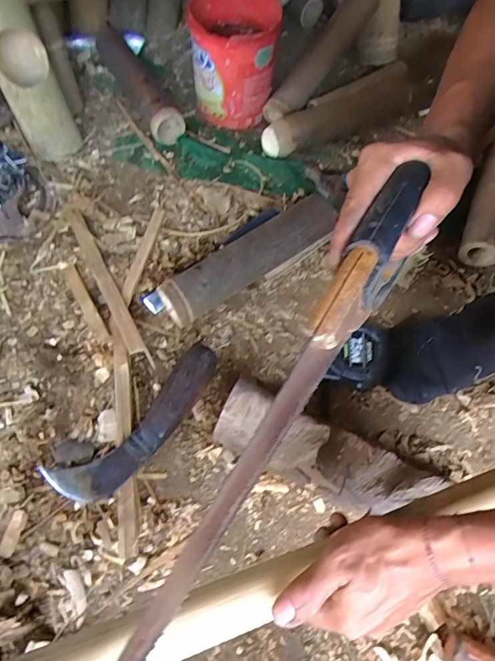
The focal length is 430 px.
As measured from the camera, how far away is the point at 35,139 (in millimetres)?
618

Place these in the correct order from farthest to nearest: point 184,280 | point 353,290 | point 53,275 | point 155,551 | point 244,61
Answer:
1. point 244,61
2. point 53,275
3. point 184,280
4. point 155,551
5. point 353,290

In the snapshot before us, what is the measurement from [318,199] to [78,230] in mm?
343

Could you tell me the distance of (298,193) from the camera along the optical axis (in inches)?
26.14

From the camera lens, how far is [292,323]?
0.57 m

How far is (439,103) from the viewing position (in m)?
0.36

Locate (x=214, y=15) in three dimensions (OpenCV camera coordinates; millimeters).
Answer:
(-53, -505, 690)

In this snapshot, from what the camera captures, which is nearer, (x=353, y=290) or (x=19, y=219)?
(x=353, y=290)

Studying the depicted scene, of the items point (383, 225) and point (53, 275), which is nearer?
point (383, 225)

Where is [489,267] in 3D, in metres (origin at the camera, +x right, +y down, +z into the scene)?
(0.346, -0.090, 0.615)

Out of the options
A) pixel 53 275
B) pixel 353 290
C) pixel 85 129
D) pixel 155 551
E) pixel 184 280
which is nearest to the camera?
pixel 353 290

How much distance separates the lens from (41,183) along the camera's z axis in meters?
0.65

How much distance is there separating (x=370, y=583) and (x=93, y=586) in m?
0.28

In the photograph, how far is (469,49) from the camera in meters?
0.37

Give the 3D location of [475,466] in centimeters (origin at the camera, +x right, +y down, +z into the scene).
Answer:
(25.9, 15.4, 48.8)

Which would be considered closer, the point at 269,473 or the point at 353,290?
the point at 353,290

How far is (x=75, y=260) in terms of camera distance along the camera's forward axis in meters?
0.59

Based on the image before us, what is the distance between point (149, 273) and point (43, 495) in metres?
0.29

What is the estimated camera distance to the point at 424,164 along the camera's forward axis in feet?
0.96

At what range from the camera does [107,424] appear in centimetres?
48.8

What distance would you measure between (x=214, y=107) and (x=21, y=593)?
70.8 cm

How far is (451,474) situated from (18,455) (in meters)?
0.48

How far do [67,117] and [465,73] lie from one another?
536 mm
